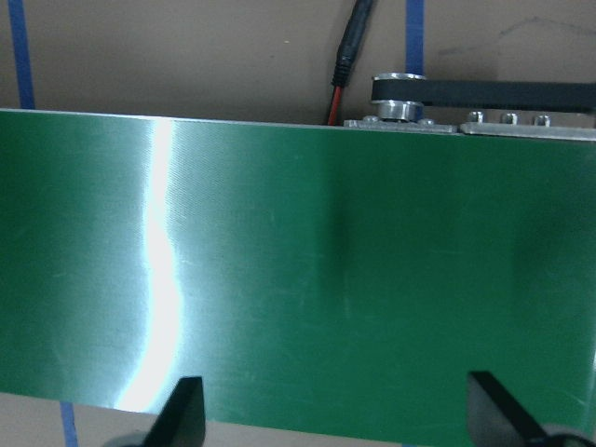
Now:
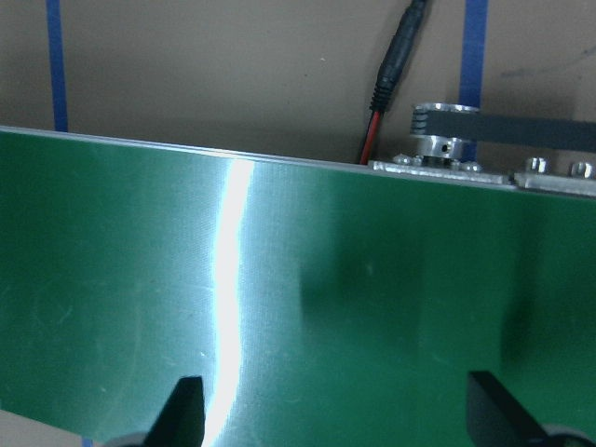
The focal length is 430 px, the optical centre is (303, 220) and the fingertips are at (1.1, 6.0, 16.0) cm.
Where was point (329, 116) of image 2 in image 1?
[295, 92]
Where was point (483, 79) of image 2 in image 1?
[424, 57]
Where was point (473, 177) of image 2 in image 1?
[429, 128]
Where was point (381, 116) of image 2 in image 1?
[342, 91]
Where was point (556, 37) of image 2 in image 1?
[479, 21]
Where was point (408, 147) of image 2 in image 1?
[370, 112]
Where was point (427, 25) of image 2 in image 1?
[376, 11]
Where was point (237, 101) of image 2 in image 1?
[208, 82]
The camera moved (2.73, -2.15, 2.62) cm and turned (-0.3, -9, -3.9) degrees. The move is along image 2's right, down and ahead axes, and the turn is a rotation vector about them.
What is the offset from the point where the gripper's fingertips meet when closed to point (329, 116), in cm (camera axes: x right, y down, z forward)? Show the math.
Same point in image 1: (295, 92)
Lens distortion: small
Without the rotation = (295, 92) rotated by (0.3, 9, 3.9) degrees = (372, 90)
Shift in x = 372 − 329 = 43 px
Pixels from centre = 372 − 303 = 69 px
Depth = (focal length × move right − pixels from centre × move ahead) ÷ shift = (430 × 2.73 − 69 × 2.62) ÷ 43 = (1173.9 − 180.78) ÷ 43 = 993.12 ÷ 43 = 23.1 cm
Right of the camera = (x − centre x) × depth ÷ focal length = (329 − 303) × 23.1 ÷ 430 = 1.4 cm
Down from the camera = (y − centre y) × depth ÷ focal length = (116 − 220) × 23.1 ÷ 430 = -5.6 cm
From the fingertips = (right, down, depth) − fingertips = (1.4, -5.6, 23.1) − (1.1, 6.0, 16.0) = (0.3, -11.6, 7.1) cm
Between the fingers? no
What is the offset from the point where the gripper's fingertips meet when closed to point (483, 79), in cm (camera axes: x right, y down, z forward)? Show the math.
Same point in image 1: (424, 57)
Lens distortion: small
Without the rotation = (424, 57) rotated by (0.3, 9, 3.9) degrees = (513, 56)
Shift in x = 513 − 483 = 30 px
Pixels from centre = 513 − 303 = 210 px
Depth = (focal length × move right − pixels from centre × move ahead) ÷ shift = (430 × 2.73 − 210 × 2.62) ÷ 30 = (1173.9 − 550.2) ÷ 30 = 623.7 ÷ 30 = 20.8 cm
Right of the camera = (x − centre x) × depth ÷ focal length = (483 − 303) × 20.8 ÷ 430 = 8.7 cm
Down from the camera = (y − centre y) × depth ÷ focal length = (79 − 220) × 20.8 ÷ 430 = -6.8 cm
From the fingertips = (right, down, depth) − fingertips = (8.7, -6.8, 20.8) − (1.1, 6.0, 16.0) = (7.6, -12.8, 4.8) cm
Between the fingers? no
